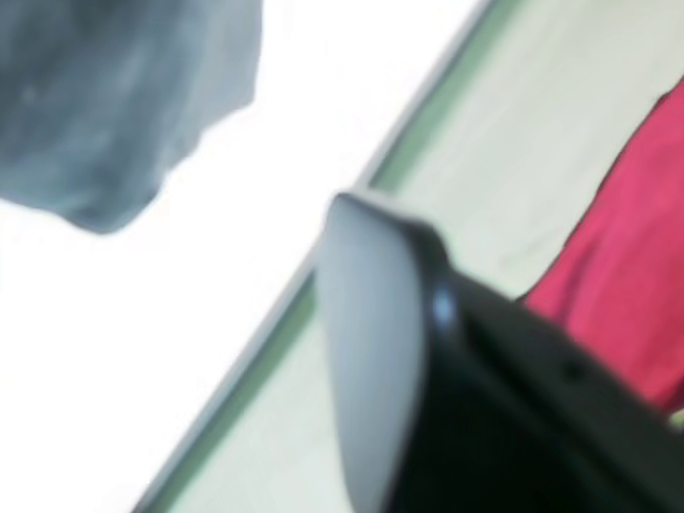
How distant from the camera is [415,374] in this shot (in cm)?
9.0

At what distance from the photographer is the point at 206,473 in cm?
27.8

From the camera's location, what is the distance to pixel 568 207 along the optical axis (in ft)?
1.373

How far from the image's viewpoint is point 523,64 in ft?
1.035

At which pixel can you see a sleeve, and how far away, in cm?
[34,43], 14.9 cm

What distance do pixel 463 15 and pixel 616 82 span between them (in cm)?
13.2

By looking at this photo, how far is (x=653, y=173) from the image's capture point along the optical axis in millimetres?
487

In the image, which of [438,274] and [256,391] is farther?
[256,391]

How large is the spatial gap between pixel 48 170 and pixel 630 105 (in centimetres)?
31.9

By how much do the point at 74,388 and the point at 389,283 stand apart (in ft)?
0.485

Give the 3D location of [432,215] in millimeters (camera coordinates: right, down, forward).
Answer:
(30, -14, 314)

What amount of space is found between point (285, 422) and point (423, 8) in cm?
15.0

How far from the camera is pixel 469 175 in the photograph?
0.323 meters

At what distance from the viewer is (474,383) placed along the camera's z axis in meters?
0.083

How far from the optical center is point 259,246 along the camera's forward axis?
25.3cm

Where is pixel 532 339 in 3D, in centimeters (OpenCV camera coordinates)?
(1.8, 0.8, 8.6)

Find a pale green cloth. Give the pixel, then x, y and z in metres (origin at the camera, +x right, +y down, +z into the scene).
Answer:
[535,142], at (0.074, -0.045, 0.357)

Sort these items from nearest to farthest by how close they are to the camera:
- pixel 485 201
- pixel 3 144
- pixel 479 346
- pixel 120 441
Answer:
pixel 479 346 → pixel 3 144 → pixel 120 441 → pixel 485 201
